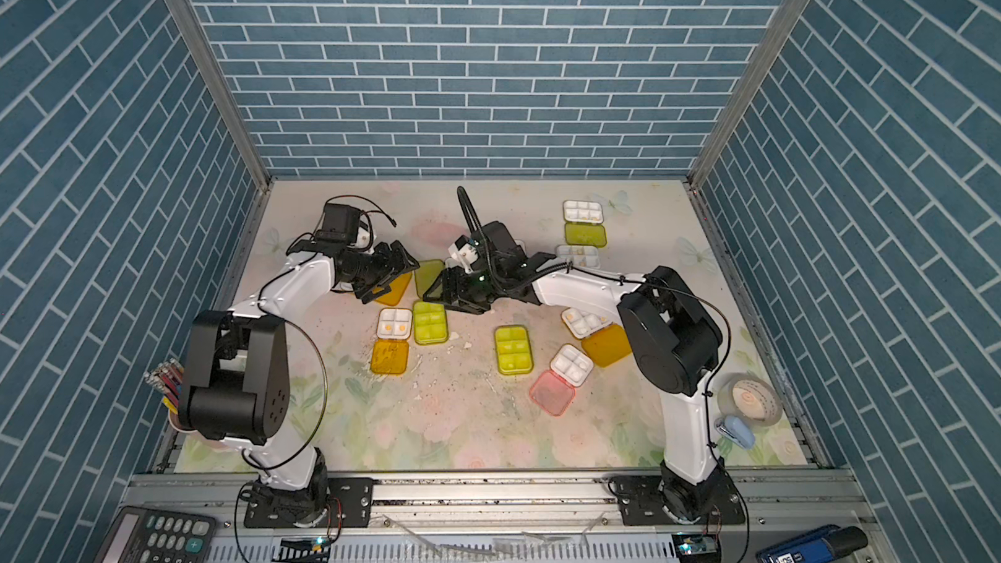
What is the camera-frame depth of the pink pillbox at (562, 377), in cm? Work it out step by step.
Edges: (542, 408), (582, 346)
True size ≈ 14.5 cm
Size in the image = √((582 - 542)² + (408 - 346)²) = 74 px
Focal length ≈ 460 px
Distance = focal length · true size / size in the image = 460 · 14.5 / 74 = 90.1 cm
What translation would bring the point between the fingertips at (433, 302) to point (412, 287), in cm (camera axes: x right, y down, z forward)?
-5.3, -1.3, 10.1
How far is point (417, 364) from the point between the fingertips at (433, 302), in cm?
12.7
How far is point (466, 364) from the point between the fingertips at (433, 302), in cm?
14.0
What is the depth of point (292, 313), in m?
0.555
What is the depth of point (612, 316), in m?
0.589
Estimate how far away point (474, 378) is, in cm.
88.9
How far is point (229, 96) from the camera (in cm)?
105.1
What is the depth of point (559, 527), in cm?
73.1
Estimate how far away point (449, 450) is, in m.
0.810
